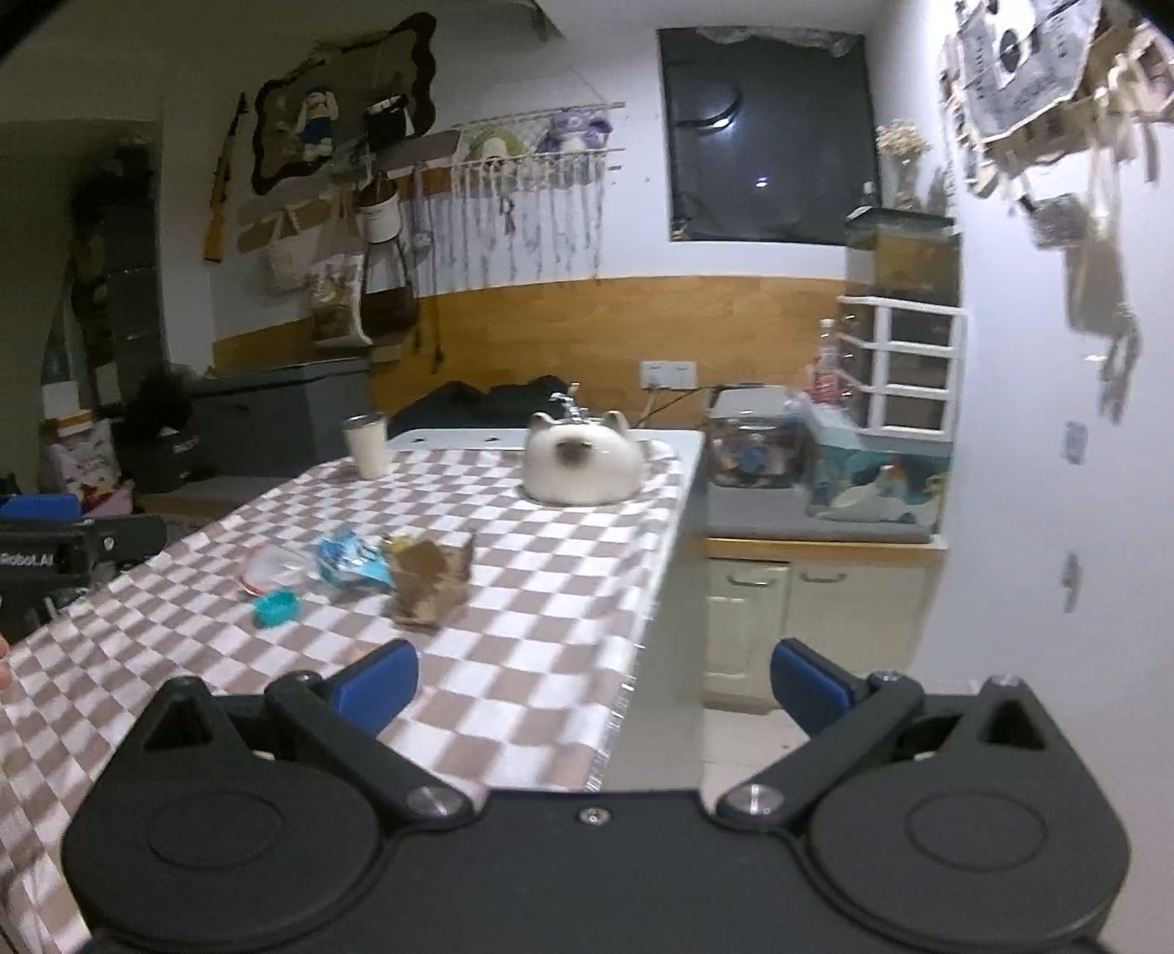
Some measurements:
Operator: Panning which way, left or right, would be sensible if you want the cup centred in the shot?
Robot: Left.
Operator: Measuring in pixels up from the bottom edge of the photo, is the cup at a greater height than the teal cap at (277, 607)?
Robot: Yes.
